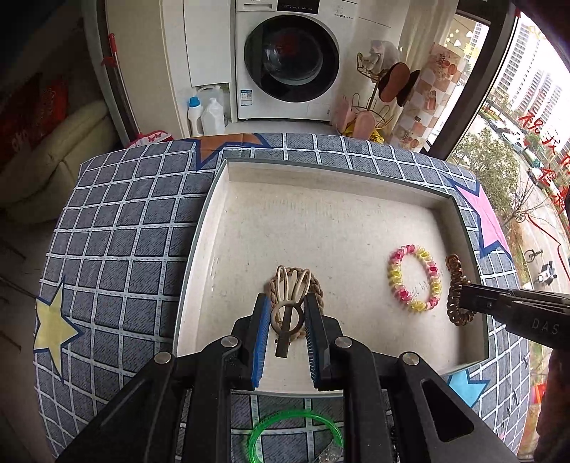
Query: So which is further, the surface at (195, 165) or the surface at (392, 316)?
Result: the surface at (195, 165)
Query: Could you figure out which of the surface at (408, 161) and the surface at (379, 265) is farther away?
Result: the surface at (408, 161)
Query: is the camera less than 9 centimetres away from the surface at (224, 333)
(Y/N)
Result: N
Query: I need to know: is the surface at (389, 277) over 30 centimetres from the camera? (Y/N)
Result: N
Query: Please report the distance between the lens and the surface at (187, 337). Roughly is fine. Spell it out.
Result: fourteen centimetres
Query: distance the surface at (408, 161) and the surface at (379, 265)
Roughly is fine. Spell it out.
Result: twenty-one centimetres
